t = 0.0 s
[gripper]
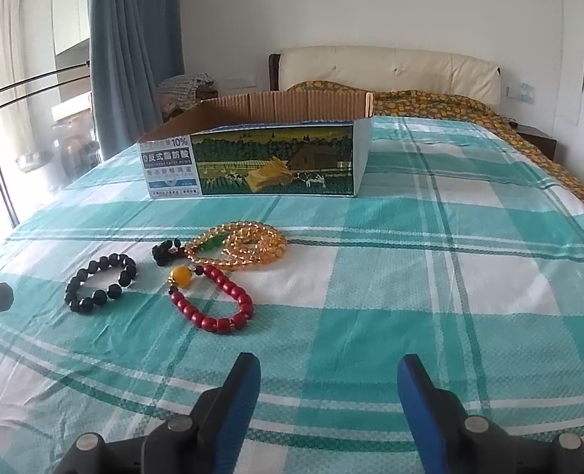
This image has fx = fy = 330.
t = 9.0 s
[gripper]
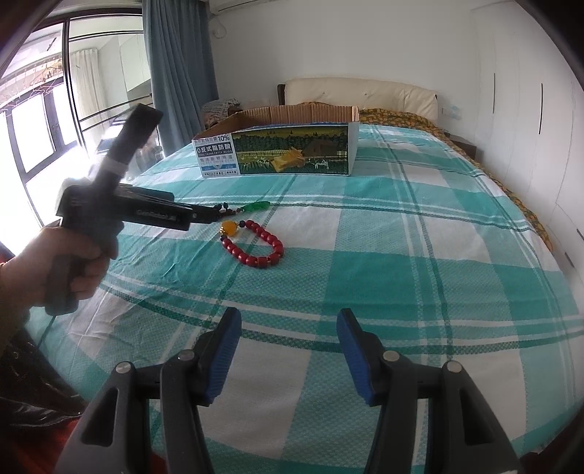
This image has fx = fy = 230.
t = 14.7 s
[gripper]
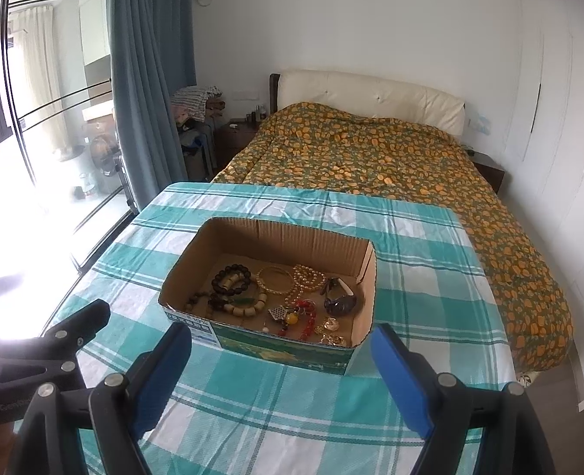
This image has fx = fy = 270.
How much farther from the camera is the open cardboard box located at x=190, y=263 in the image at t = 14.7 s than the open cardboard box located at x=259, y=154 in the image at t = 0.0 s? 70 mm
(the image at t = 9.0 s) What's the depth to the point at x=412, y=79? ~1571 mm
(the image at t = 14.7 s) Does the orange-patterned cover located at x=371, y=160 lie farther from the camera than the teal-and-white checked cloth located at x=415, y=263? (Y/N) Y
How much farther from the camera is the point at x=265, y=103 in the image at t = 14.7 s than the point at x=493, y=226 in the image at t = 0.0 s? 1970 mm
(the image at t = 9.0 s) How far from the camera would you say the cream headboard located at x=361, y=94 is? ~1750 mm
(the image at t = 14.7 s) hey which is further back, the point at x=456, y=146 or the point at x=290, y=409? the point at x=456, y=146
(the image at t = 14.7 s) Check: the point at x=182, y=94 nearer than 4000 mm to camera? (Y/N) Y
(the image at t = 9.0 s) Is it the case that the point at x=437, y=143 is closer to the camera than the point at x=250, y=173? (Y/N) N
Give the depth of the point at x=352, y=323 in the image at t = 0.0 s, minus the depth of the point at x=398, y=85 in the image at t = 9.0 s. -1412 mm
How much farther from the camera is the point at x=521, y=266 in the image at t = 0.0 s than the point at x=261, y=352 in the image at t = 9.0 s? 88 mm
